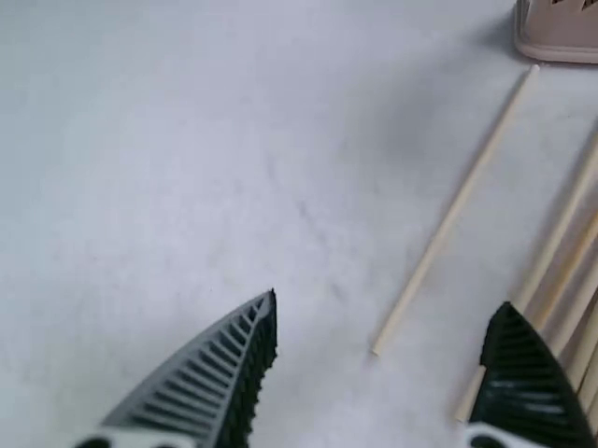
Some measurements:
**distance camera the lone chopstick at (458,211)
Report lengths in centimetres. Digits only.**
21.8

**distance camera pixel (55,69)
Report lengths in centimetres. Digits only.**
36.5

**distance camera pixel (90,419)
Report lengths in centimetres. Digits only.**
20.4

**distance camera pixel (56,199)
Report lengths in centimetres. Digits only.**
28.5

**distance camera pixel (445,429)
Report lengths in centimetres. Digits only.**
17.1

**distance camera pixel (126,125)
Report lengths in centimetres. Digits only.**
30.8

